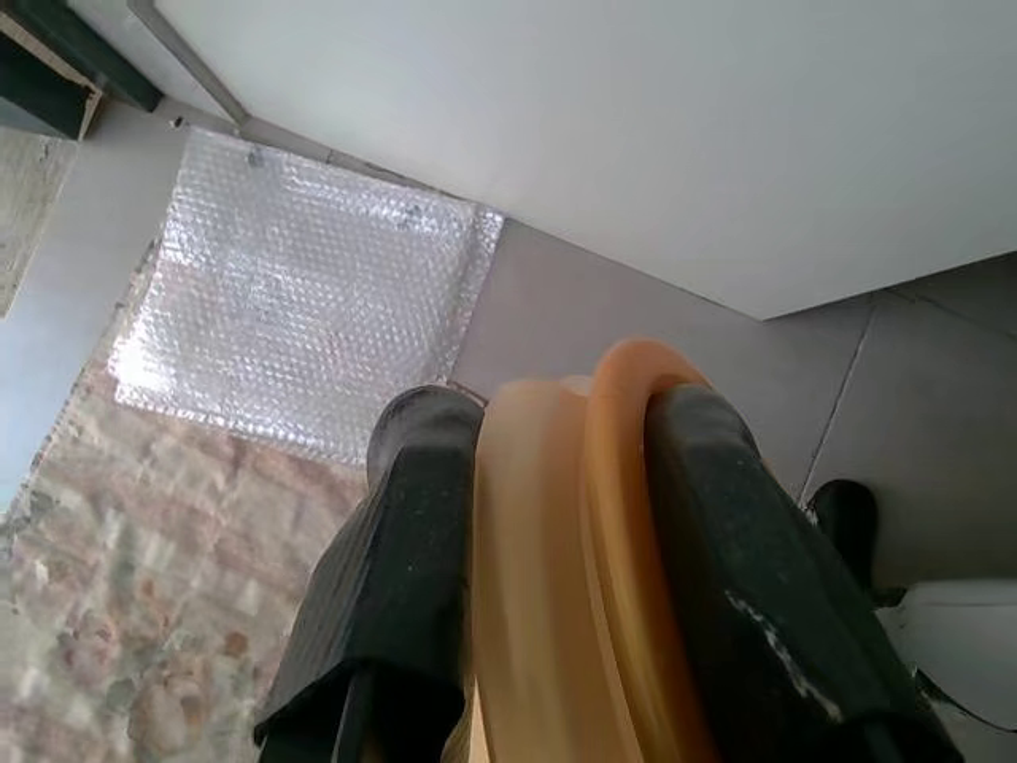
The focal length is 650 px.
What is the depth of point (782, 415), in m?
0.66
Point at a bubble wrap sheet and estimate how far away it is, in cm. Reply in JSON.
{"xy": [315, 286], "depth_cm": 62.8}
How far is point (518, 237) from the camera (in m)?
0.64
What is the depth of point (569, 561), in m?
0.07
